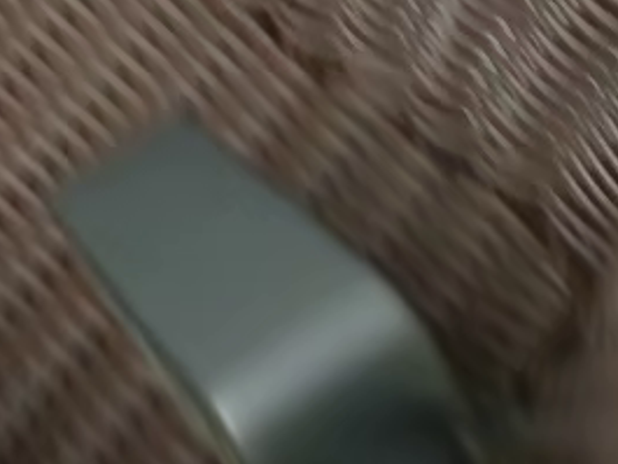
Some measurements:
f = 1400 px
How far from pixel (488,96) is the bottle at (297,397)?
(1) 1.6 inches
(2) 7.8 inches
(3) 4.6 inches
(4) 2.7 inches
(3) 4.6 inches

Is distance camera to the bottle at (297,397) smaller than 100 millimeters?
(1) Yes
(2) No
(2) No

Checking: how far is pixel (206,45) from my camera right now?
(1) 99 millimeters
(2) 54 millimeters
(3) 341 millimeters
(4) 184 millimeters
(3) 341 millimeters

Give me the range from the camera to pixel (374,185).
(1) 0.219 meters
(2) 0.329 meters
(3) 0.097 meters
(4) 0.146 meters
(2) 0.329 meters

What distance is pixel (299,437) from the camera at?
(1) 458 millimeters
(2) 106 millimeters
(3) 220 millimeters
(3) 220 millimeters

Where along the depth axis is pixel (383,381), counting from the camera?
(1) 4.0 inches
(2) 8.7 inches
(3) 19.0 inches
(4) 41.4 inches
(2) 8.7 inches

